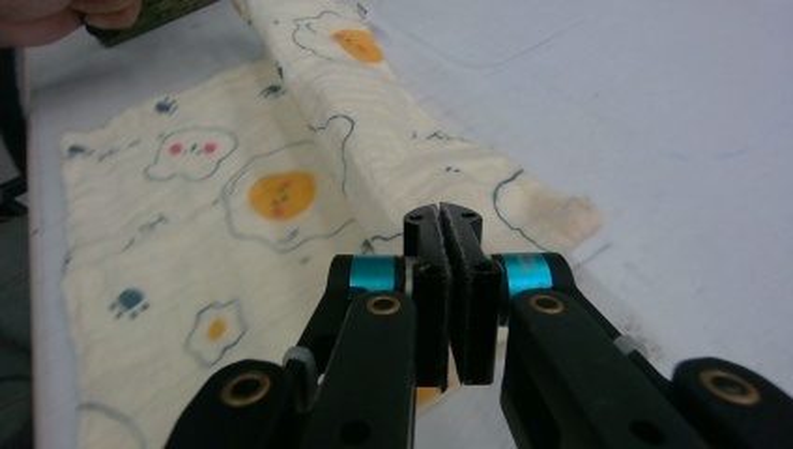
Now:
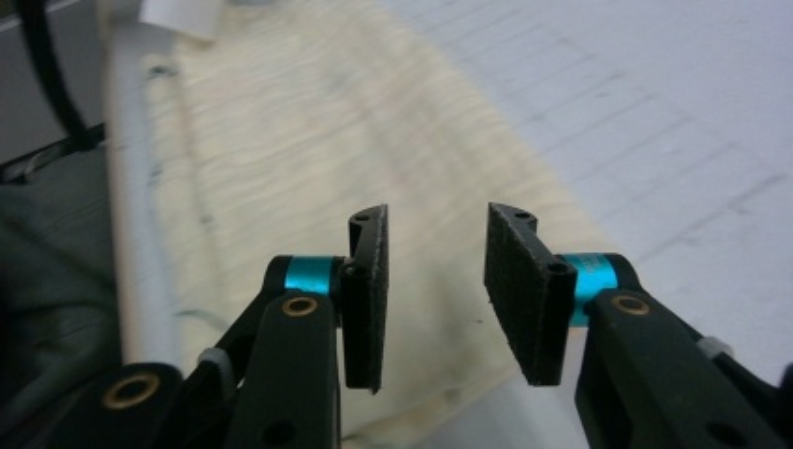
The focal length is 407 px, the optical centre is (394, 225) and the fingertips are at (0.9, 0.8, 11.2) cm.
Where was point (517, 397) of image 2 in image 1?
out of view
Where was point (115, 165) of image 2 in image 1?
[32, 250]
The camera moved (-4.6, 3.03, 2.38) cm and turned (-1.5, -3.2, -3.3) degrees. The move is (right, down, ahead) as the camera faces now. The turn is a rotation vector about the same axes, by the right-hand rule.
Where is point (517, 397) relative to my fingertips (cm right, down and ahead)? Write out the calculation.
Same point in image 1: out of view, so can't triangulate
Depth by eye ≈ 12.3 cm
Right of the camera = (x − centre x) × depth ÷ focal length = (517 − 394) × 12.3 ÷ 407 = 3.7 cm
Down from the camera = (y − centre y) × depth ÷ focal length = (397 − 225) × 12.3 ÷ 407 = 5.2 cm
Offset = (right, down, depth) − fingertips = (3.7, 5.2, 12.3) − (0.9, 0.8, 11.2) = (2.8, 4.4, 1.1) cm
Between the fingers? no
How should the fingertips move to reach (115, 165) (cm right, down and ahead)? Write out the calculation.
Same point in image 1: (32, 250)
Lens distortion: small
With the camera's turn undone = (32, 250) rotated by (1.5, 3.2, 3.3) degrees = (71, 219)
Shift in y = 219 − 165 = 54 px
Pixels from centre = 219 − 225 = -6 px
Depth = (focal length × move down − pixels from centre × move ahead) ÷ shift = (407 × 3.03 − (-6) × 2.38) ÷ 54 = (1233.21 − (-14.28)) ÷ 54 = 1247.49 ÷ 54 = 23.1 cm
Right of the camera ≈ -16.1 cm
Down from the camera ≈ -3.4 cm
Offset = (right, down, depth) − fingertips = (-16.1, -3.4, 23.1) − (0.9, 0.8, 11.2) = (-17.0, -4.2, 11.9) cm
Between the fingers? no
